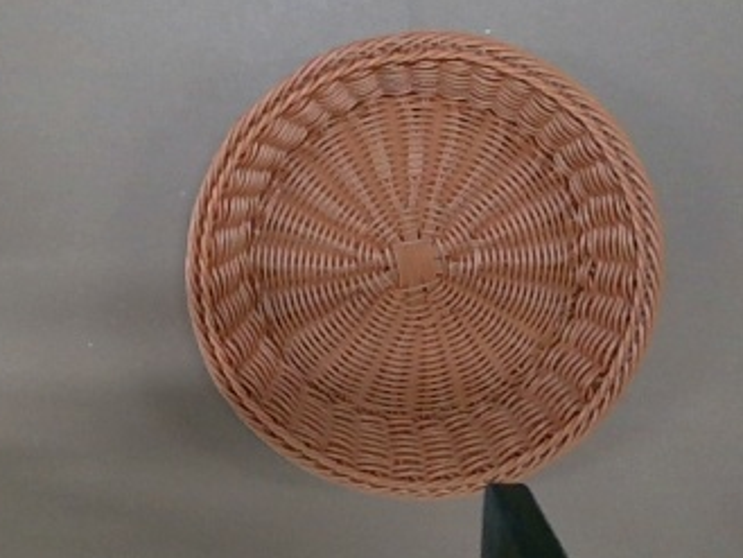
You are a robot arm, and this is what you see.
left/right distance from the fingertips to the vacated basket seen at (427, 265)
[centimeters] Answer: Right: 10.0 centimeters.
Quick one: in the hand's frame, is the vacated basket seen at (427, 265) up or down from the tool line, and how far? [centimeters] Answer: Down: 5.0 centimeters.
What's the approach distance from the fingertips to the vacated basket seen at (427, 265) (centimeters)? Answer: Roughly 41.2 centimeters.
